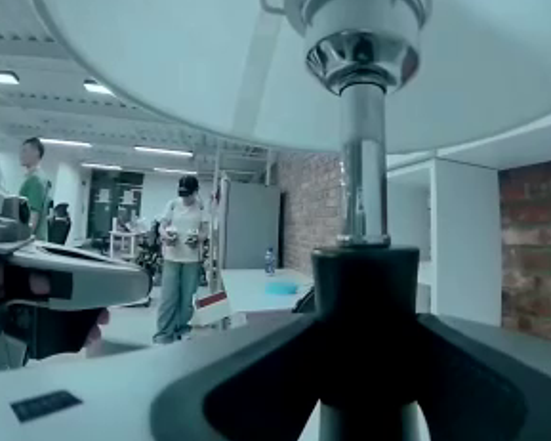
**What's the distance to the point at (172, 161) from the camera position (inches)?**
208.1

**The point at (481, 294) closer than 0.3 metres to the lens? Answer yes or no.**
No.

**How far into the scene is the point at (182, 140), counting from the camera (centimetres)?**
498.9

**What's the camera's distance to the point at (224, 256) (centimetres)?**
263.5

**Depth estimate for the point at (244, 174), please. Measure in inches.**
141.7

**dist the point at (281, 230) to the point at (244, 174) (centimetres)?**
109.2

